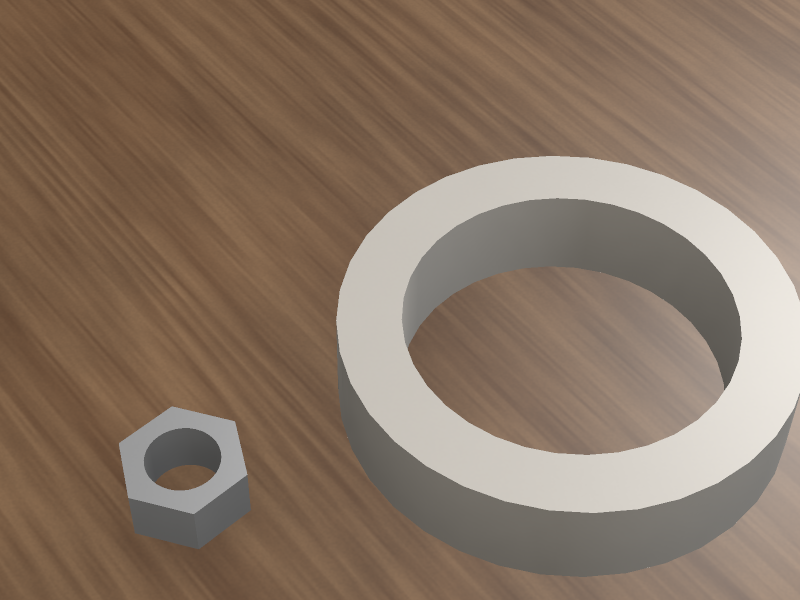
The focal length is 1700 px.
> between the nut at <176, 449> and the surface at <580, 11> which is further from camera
the surface at <580, 11>
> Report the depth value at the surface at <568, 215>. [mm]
411 mm
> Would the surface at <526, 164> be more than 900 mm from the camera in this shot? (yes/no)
no
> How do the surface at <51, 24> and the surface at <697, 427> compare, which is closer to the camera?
the surface at <697, 427>
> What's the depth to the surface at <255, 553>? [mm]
368 mm
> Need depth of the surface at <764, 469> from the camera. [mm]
368 mm
